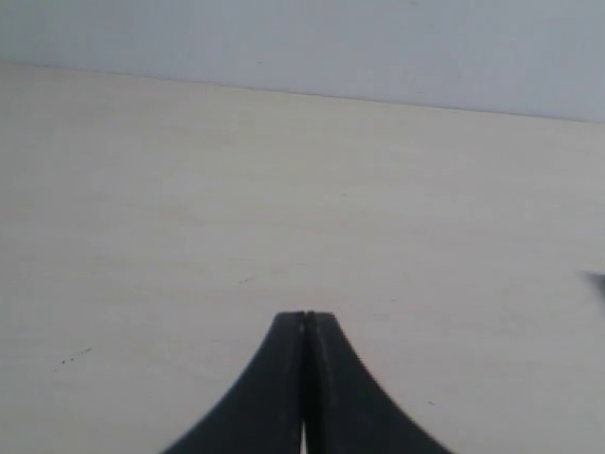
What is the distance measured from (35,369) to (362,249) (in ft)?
0.807

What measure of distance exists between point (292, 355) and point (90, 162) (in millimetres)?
461

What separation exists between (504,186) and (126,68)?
1.545 ft

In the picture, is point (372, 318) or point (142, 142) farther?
point (142, 142)

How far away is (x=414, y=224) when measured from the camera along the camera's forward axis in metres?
0.464

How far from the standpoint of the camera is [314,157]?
547mm

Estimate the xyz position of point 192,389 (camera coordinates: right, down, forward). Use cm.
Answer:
(-6.4, 9.5, 31.0)

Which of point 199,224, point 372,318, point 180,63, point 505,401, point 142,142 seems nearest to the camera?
point 505,401

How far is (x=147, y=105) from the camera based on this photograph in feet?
2.002

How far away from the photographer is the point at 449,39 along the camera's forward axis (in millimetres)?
638

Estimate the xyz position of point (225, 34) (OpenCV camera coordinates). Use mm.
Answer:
(-93, -233, 624)

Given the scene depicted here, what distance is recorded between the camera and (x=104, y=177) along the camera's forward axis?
48.1 centimetres

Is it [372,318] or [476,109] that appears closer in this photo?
[372,318]

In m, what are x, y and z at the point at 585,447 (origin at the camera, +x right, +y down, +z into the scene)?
(0.161, 0.125, 0.302)

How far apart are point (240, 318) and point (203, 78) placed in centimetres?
40.6

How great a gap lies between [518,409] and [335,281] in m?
0.146

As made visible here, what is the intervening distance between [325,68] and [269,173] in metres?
0.216

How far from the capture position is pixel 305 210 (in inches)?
18.42

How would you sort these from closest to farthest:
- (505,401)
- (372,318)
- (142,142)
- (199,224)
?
1. (505,401)
2. (372,318)
3. (199,224)
4. (142,142)

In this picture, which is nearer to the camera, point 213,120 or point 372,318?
point 372,318

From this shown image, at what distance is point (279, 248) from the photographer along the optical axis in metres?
0.420

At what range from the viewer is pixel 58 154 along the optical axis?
1.658ft

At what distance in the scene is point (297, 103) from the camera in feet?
2.145
